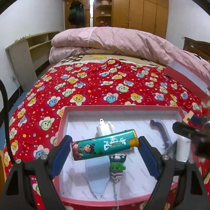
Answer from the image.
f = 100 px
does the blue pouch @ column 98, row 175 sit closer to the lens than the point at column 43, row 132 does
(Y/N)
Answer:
Y.
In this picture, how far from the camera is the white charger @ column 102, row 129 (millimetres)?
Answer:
169 millimetres.
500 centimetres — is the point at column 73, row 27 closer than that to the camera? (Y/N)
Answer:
Y.
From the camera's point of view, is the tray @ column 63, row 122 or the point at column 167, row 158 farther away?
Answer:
The tray @ column 63, row 122.
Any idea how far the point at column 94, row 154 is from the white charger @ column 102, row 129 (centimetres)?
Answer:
7.2 centimetres.
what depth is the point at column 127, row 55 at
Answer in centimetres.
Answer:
63.3 centimetres.
